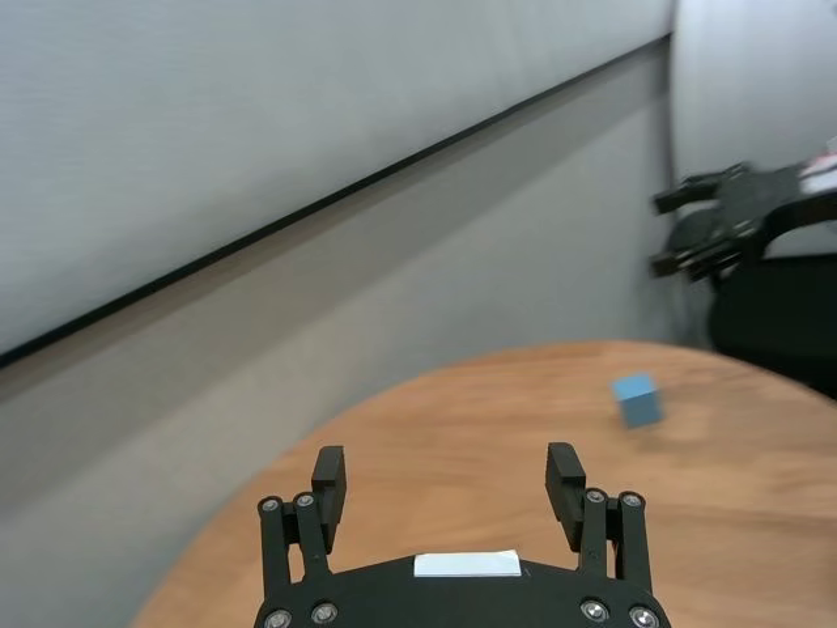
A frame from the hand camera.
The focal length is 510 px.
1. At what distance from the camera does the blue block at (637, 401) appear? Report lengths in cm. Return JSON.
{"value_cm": 41.5}
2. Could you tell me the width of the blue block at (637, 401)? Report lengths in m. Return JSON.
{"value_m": 0.032}
